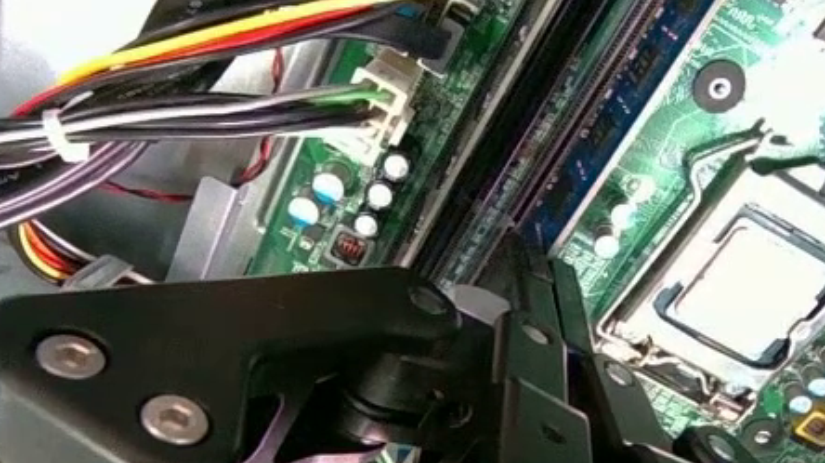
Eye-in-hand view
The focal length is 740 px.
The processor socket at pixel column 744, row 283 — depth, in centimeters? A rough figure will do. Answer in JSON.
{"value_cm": 19}
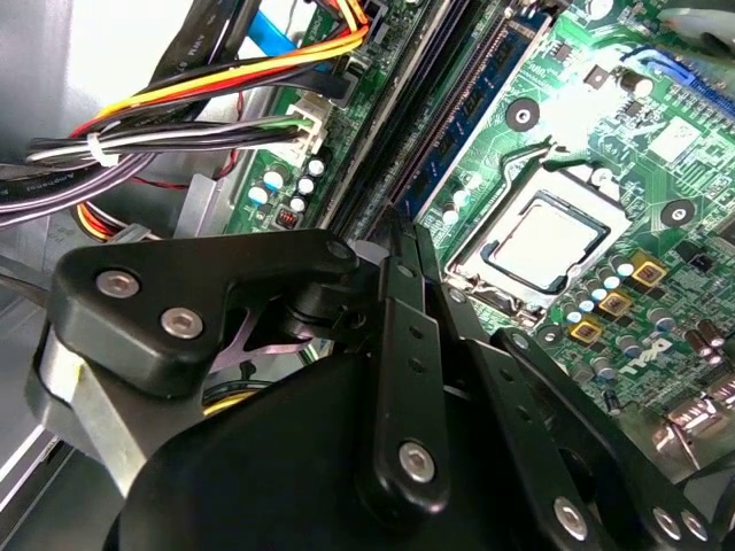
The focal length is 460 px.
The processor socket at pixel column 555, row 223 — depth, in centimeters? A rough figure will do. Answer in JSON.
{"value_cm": 18}
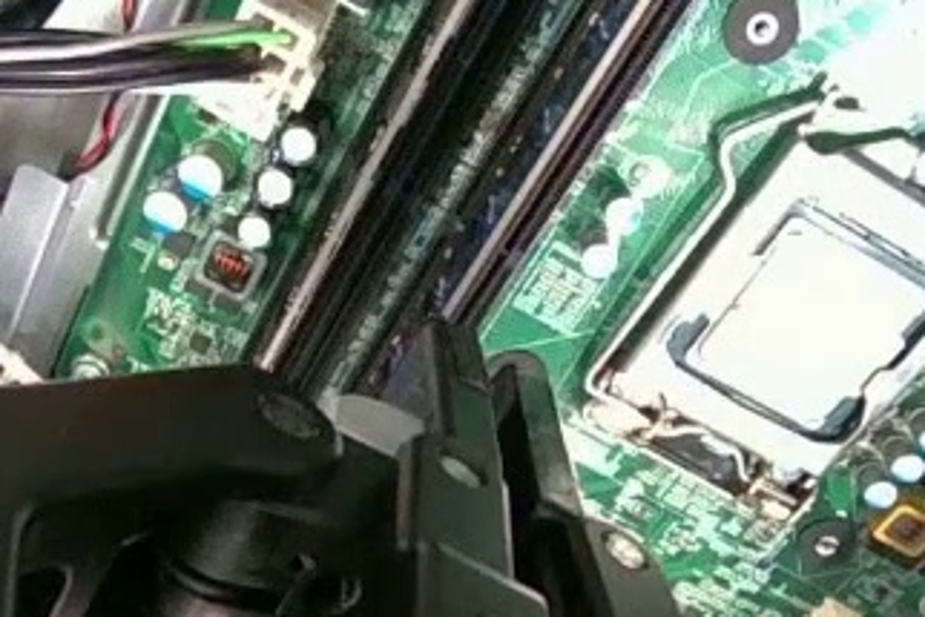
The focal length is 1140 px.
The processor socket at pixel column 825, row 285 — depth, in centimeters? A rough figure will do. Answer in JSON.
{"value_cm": 20}
